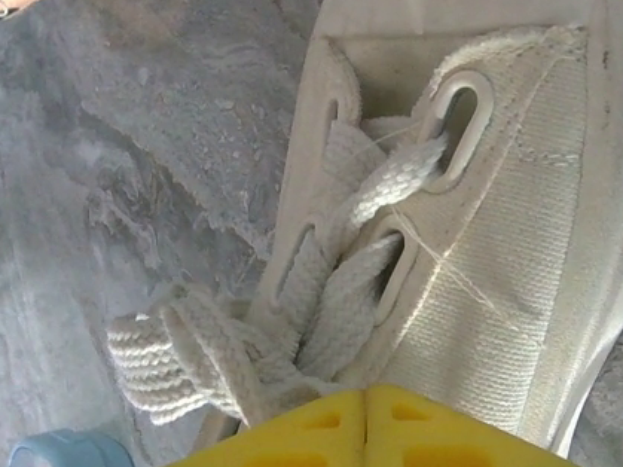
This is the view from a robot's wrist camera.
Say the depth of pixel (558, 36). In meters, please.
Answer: Depth: 0.090m.
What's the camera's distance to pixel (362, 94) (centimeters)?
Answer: Somewhere near 12.8cm.
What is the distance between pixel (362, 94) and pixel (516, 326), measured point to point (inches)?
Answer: About 2.4in, straight-line.
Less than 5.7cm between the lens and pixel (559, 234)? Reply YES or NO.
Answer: NO
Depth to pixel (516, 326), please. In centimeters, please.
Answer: The camera is 9.9cm from pixel (516, 326).
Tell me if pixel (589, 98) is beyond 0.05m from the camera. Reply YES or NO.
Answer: YES
